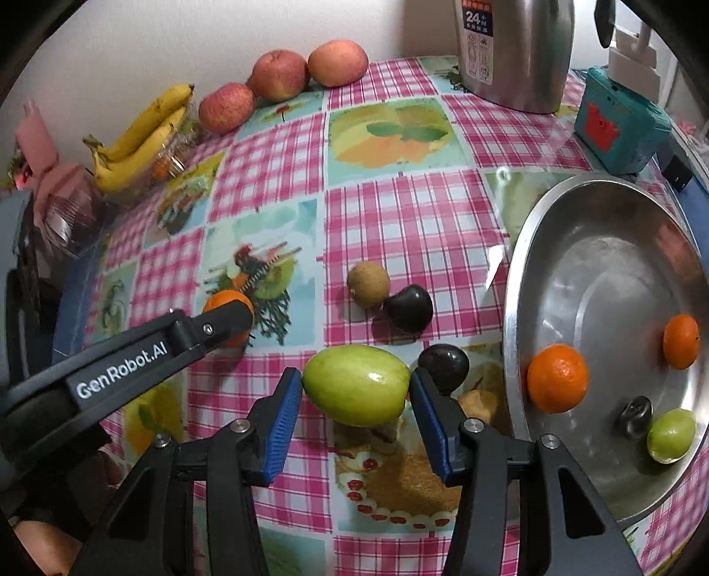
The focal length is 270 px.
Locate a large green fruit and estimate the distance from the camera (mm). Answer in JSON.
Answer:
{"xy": [357, 384], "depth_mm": 112}

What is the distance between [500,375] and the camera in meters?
0.137

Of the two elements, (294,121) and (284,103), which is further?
(284,103)

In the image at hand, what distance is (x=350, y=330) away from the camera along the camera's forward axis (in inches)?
6.59

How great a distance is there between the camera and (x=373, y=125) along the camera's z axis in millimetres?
217

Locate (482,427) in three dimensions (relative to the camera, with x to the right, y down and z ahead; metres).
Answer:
(0.040, 0.038, 0.071)

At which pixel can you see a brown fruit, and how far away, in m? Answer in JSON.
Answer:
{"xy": [368, 284], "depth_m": 0.149}

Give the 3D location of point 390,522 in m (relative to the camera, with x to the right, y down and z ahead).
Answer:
(0.023, 0.132, 0.124)

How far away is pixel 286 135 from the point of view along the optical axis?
0.245 m

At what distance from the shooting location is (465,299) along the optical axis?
0.155 meters

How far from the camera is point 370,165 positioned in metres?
0.202

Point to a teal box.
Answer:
[621,124]

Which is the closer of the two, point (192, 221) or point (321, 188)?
point (321, 188)

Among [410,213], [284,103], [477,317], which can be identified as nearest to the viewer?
[477,317]

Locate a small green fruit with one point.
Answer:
(670, 435)

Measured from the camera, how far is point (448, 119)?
20.0 centimetres

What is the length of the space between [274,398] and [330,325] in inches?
3.34

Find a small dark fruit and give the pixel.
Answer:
[636, 417]

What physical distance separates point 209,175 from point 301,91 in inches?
6.60

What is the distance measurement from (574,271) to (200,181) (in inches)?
14.76

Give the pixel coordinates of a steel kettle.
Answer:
(514, 49)

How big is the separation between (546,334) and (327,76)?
13.63 inches

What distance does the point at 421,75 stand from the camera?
0.778 ft
